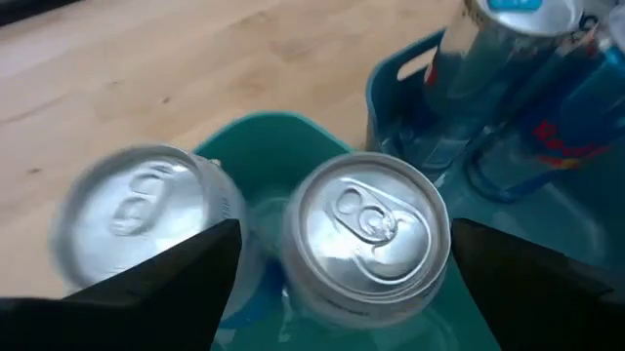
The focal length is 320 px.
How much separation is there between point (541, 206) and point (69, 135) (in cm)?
38.8

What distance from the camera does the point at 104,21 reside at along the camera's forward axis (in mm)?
315

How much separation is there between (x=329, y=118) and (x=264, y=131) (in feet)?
0.35

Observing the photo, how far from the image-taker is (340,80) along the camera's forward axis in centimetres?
30.0

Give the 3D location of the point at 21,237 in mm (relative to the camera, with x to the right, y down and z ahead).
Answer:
(-207, 42, 221)

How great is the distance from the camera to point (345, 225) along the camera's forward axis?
0.11 meters

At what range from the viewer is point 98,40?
304 mm

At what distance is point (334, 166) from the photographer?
0.12m

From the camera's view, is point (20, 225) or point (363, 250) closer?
point (363, 250)

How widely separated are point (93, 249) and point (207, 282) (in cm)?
4.7

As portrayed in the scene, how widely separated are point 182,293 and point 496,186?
236 millimetres

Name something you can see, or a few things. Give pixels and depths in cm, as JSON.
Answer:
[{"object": "plain silver can", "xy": [366, 239], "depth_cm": 10.5}]

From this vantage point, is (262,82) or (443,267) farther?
(262,82)

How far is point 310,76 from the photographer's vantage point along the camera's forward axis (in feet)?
0.98

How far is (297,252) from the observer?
106 mm

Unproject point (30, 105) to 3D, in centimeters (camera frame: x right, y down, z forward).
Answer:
(-24.4, -6.2, 26.9)

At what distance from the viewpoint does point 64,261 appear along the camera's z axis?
98 mm

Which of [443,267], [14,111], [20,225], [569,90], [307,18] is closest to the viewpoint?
[443,267]
